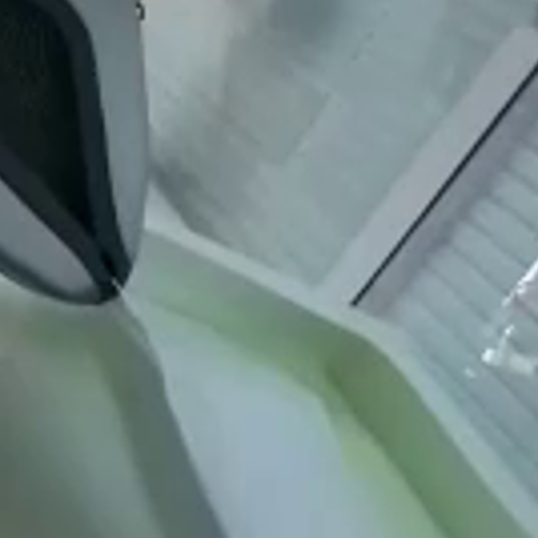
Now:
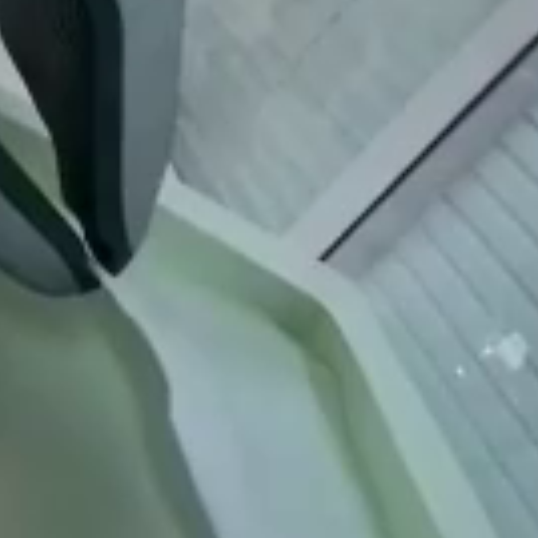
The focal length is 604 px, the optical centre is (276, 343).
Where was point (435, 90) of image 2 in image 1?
[429, 156]
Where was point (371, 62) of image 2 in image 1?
[365, 133]
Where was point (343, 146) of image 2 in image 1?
[350, 208]
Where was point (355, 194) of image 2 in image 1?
[373, 250]
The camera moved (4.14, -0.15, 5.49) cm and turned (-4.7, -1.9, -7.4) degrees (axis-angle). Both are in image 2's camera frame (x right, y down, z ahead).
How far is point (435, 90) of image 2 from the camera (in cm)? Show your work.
Same point in image 1: (429, 156)
Lens distortion: too large to triangulate
Depth by eye: about 29.3 cm
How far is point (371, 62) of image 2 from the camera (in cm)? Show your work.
Same point in image 1: (365, 133)
Lens distortion: too large to triangulate
Depth by eye: about 36.2 cm
